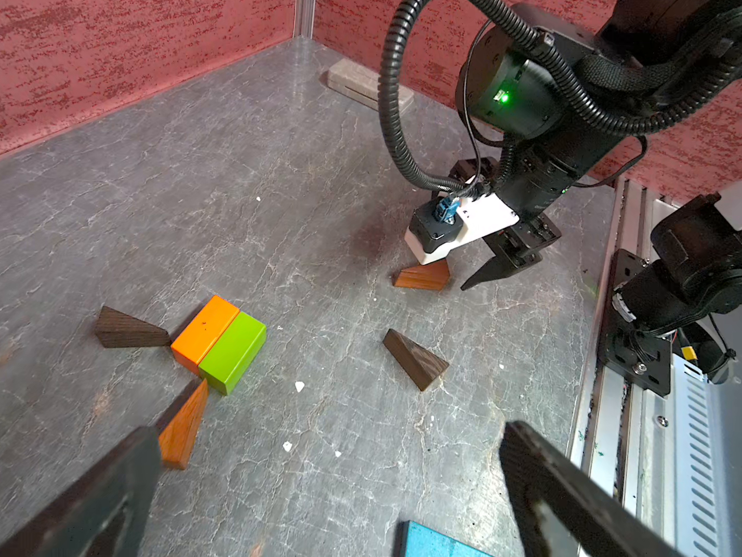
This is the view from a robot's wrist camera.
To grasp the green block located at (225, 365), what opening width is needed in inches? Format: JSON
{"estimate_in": 1.3}

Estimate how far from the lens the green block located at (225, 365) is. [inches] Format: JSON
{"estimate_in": 12.0}

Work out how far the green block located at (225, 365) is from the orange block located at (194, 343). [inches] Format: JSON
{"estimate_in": 1.4}

